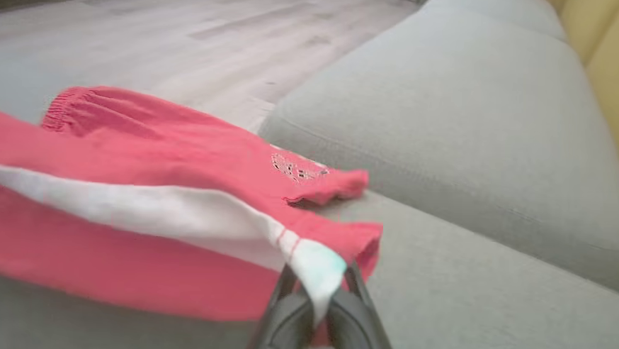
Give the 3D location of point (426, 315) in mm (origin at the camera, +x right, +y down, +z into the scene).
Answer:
(80, 95, 226)

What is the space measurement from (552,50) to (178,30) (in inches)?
60.75

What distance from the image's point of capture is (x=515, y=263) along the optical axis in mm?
297

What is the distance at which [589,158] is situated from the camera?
507 millimetres

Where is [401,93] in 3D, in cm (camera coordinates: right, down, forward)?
(14.6, -12.8, 57.4)

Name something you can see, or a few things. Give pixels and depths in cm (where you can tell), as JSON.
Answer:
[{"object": "wooden floor", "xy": [144, 13], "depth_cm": 191.4}, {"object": "garment", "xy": [95, 219]}, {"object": "grey seat cushions", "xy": [464, 112], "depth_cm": 54.4}]

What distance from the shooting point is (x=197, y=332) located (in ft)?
0.630

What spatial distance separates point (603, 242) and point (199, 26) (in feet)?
6.160

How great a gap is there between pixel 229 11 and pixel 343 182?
2.091 meters

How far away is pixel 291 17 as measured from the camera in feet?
7.226

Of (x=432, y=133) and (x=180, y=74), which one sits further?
(x=180, y=74)

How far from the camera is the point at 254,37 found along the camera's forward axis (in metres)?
1.817

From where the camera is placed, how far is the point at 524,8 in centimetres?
148.6

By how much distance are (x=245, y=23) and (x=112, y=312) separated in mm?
2006

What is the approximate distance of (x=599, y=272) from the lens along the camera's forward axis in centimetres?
39.7

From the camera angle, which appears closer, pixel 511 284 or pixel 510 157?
pixel 511 284

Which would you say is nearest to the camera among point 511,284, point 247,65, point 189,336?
point 189,336

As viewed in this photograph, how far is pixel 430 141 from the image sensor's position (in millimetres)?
484
